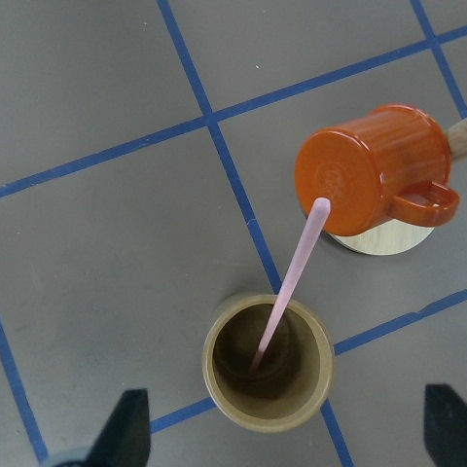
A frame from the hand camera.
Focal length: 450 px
How far apart are the jaw tips and the cup @ (274, 399)? Give it in centimeters. Just the number.
17.2

